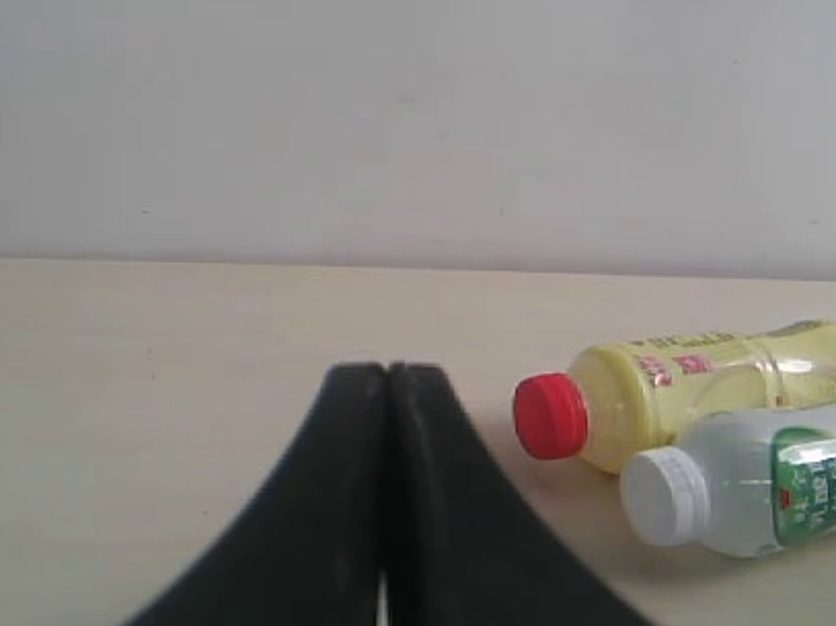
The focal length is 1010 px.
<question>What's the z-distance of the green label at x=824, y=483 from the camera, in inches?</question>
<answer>17.5 in</answer>
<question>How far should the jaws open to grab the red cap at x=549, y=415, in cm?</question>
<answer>3.7 cm</answer>
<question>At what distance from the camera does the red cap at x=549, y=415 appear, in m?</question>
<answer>0.491 m</answer>
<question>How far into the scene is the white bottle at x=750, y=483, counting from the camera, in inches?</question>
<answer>17.2 in</answer>
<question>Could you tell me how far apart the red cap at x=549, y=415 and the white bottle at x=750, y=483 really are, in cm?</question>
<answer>9.5 cm</answer>
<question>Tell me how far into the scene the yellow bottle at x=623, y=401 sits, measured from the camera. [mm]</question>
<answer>489 mm</answer>
